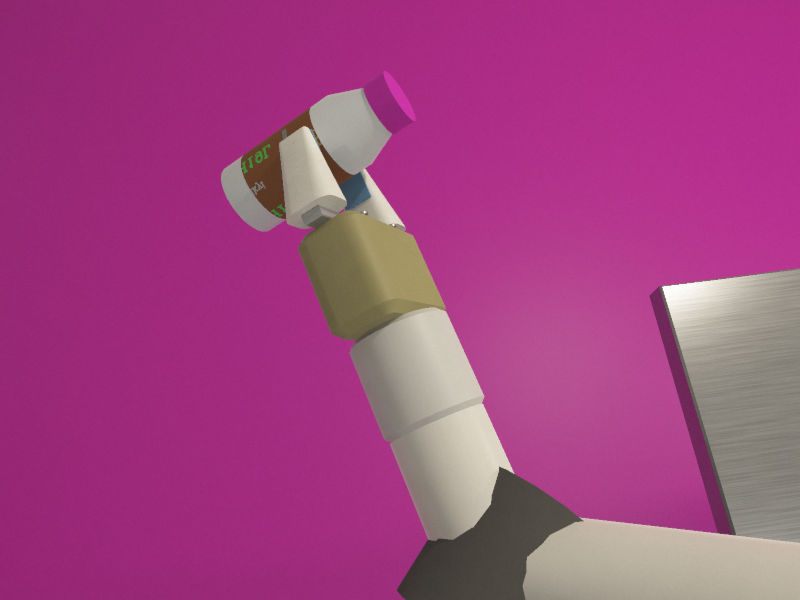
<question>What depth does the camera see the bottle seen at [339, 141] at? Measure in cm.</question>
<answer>34 centimetres</answer>
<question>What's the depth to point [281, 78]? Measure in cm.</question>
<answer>157 centimetres</answer>
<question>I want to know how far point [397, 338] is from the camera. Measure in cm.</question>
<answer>30 centimetres</answer>
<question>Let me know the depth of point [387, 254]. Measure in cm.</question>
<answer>31 centimetres</answer>
